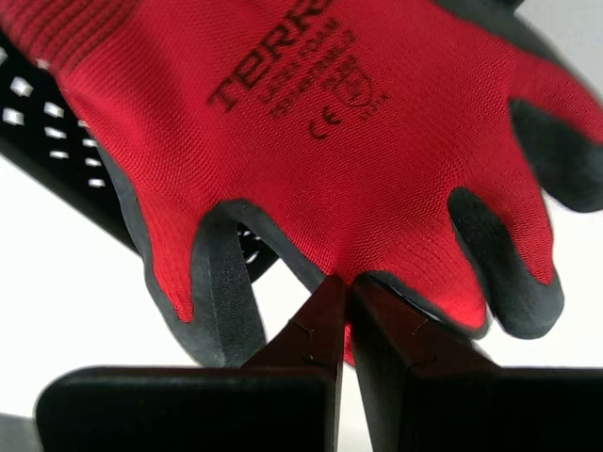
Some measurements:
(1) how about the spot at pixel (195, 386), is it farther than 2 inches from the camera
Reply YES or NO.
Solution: NO
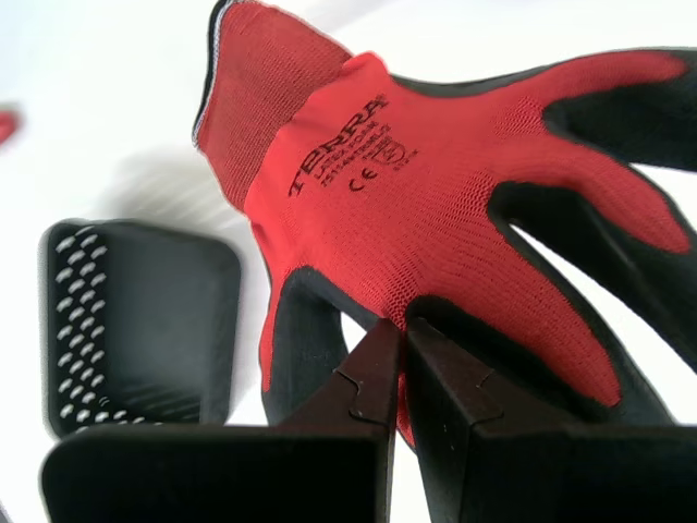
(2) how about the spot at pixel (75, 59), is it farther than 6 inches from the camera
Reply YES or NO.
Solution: YES
